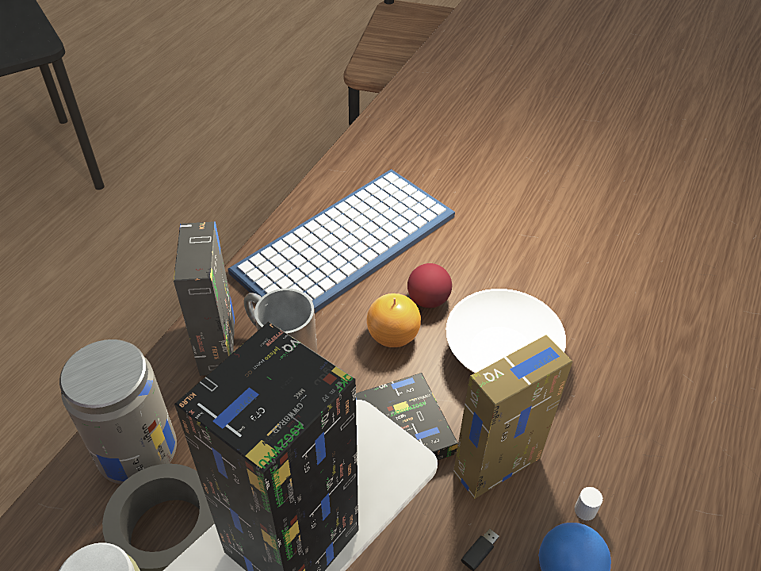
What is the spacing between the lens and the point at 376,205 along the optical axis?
1090mm

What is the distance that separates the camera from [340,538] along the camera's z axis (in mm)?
527

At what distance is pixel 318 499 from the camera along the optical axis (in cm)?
45.4

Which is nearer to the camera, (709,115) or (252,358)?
(252,358)

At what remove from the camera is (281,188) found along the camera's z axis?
90.16 inches

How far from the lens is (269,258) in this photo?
39.89 inches

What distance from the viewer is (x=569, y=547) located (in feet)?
2.306

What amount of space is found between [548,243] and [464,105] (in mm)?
341

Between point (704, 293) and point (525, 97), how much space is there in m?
0.478

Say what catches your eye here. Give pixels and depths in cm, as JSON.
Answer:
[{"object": "bowl", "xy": [499, 326], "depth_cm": 95.5}, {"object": "plug", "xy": [479, 549], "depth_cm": 75.8}]

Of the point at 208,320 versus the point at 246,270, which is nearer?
the point at 208,320

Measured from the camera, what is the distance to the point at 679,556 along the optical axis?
2.510ft

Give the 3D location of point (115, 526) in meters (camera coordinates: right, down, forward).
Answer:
(-0.253, 0.230, 0.728)

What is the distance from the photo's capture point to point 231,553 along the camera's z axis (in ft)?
1.739

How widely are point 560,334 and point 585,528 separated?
0.255 meters

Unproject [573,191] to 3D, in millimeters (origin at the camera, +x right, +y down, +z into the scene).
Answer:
(287, -140, 1136)

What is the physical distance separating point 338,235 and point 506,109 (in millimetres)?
420

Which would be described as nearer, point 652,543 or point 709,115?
point 652,543
